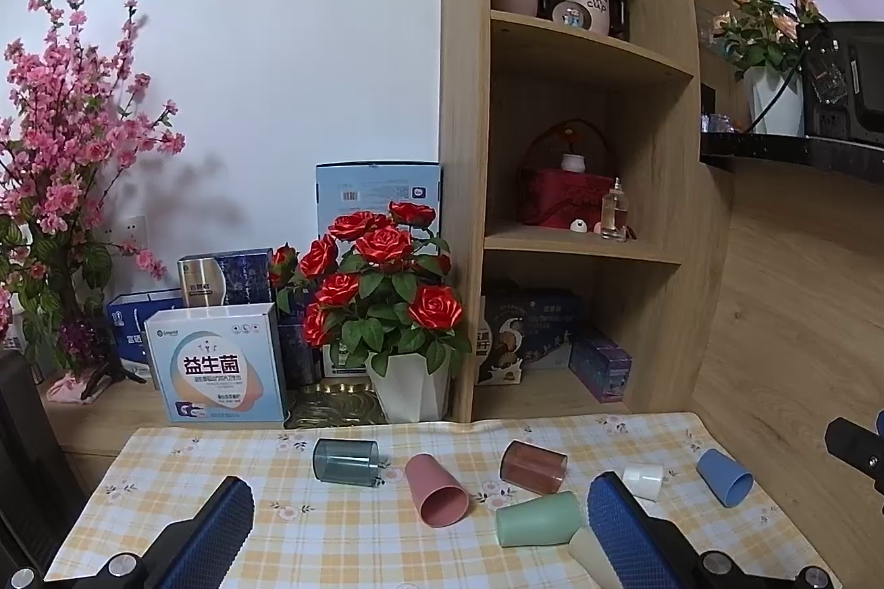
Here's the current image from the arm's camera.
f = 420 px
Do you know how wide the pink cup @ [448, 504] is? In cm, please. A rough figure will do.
around 6 cm
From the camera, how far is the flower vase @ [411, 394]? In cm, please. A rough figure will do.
around 74 cm
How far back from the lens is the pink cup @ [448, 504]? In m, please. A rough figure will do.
around 0.58 m
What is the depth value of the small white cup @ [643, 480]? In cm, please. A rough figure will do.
around 56 cm
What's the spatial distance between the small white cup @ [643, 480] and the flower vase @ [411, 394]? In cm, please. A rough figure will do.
around 43 cm
